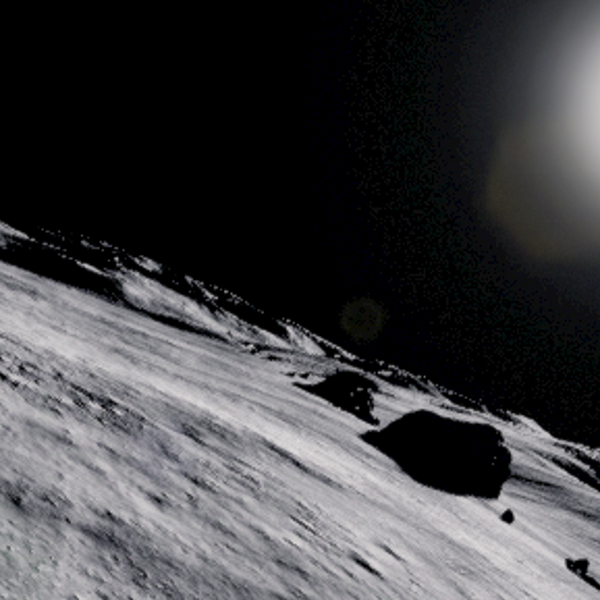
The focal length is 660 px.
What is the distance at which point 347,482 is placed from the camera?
30529 millimetres

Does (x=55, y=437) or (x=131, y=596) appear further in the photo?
(x=55, y=437)

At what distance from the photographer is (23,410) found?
17.8m

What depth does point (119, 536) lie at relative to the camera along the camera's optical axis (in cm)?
1196

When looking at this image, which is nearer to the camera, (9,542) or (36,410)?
(9,542)

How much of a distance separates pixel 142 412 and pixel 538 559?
29.8 m

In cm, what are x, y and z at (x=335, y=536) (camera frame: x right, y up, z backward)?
(103, -723, -1916)

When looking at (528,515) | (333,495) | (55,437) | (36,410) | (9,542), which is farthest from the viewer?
(528,515)

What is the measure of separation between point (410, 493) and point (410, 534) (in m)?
13.9

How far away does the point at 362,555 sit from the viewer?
18562 mm

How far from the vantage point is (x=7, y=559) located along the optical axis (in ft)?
30.8

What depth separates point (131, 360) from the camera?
1834 inches

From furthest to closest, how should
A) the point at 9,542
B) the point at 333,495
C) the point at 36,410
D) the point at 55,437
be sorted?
the point at 333,495, the point at 36,410, the point at 55,437, the point at 9,542

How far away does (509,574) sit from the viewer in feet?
93.6

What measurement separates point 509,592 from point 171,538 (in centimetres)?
1610

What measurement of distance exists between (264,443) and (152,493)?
1501cm

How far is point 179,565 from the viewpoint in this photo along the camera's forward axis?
1199 cm

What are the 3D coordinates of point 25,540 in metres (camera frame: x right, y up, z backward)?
(-4.44, -3.97, -10.19)

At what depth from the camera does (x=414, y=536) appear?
24616 millimetres

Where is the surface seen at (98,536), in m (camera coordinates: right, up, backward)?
(-3.70, -4.42, -11.59)

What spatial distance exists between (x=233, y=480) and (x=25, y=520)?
32.1 ft

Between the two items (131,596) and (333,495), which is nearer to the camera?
(131,596)

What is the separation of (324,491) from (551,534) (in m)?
54.8
